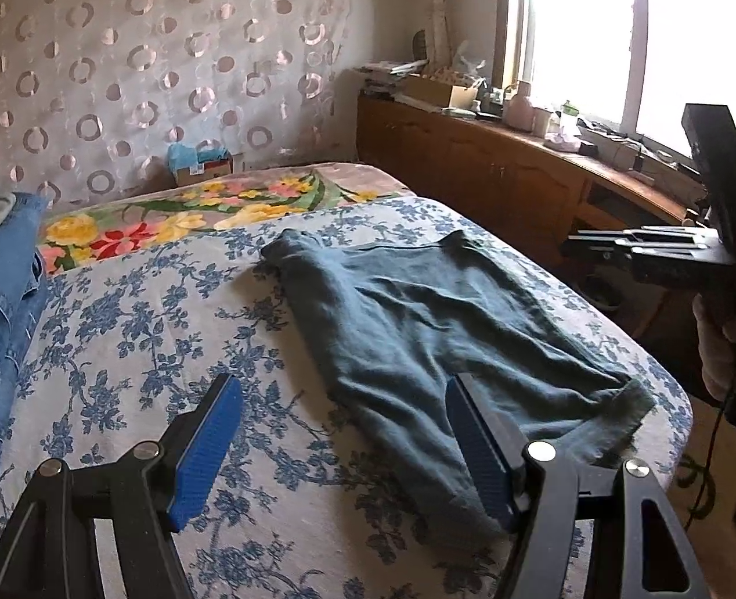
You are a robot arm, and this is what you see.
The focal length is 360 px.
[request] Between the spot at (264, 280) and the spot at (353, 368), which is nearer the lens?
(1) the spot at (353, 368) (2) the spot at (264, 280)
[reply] (1) the spot at (353, 368)
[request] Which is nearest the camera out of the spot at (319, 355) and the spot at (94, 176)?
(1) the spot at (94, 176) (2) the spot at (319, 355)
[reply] (2) the spot at (319, 355)
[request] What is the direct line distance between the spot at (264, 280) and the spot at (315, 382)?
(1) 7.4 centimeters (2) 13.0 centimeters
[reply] (2) 13.0 centimeters
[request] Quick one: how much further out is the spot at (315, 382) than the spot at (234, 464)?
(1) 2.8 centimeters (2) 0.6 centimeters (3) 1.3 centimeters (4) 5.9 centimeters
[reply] (4) 5.9 centimeters
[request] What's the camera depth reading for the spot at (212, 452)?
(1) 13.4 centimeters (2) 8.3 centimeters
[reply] (2) 8.3 centimeters
